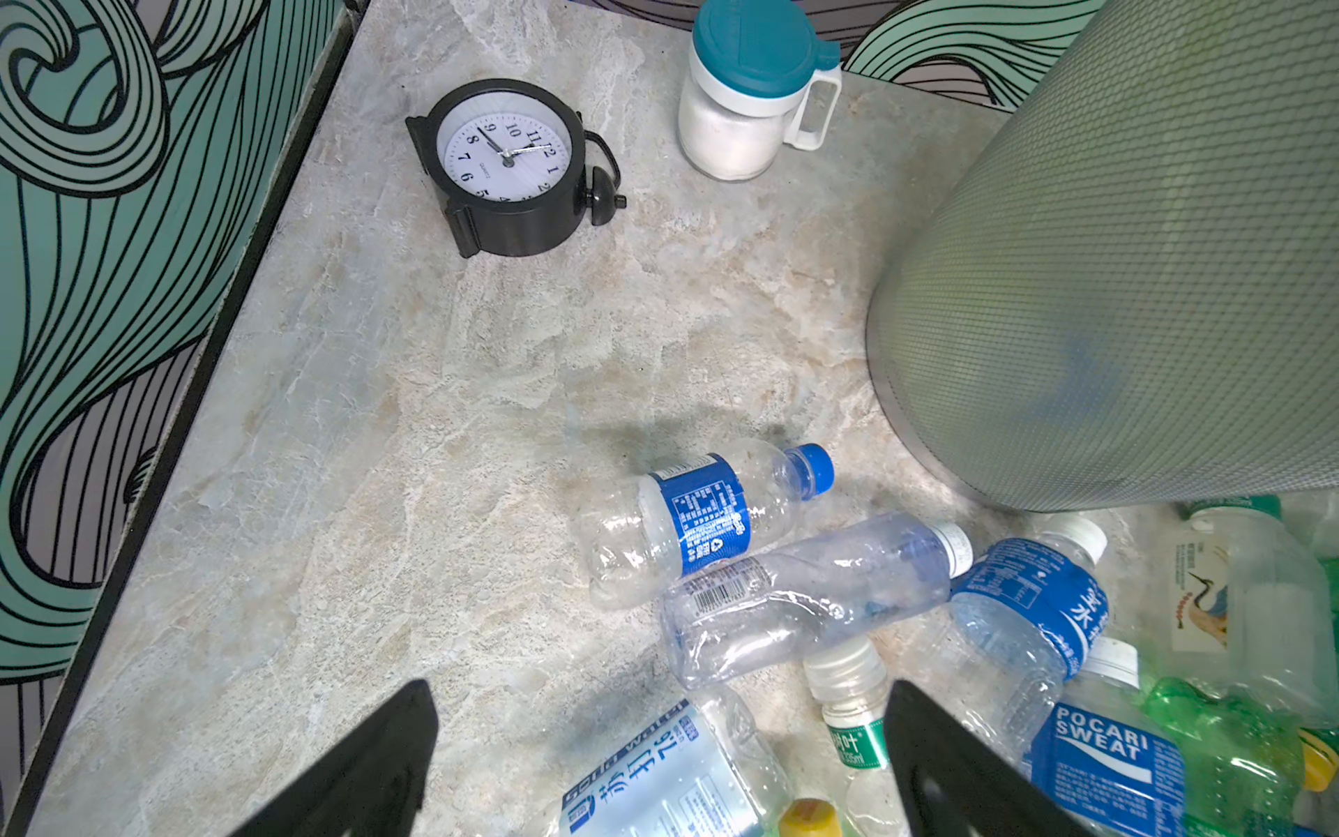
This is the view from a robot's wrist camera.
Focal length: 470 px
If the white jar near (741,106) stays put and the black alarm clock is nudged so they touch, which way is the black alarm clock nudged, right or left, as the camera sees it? Right
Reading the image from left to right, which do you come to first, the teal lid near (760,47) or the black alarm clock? The black alarm clock
